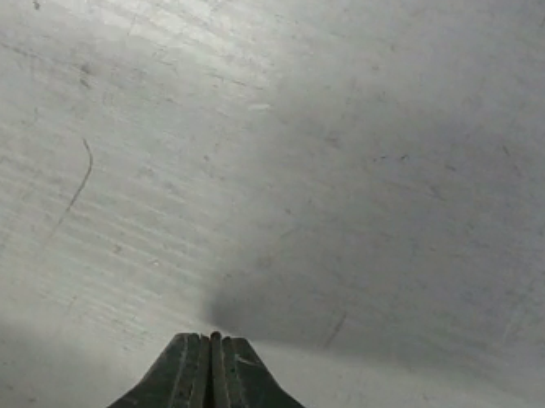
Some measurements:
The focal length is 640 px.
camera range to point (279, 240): 14.2 centimeters
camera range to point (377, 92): 12.1 centimeters
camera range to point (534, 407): 15.0 centimeters
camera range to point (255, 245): 14.3 centimeters
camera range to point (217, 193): 13.9 centimeters
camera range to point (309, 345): 15.4 centimeters
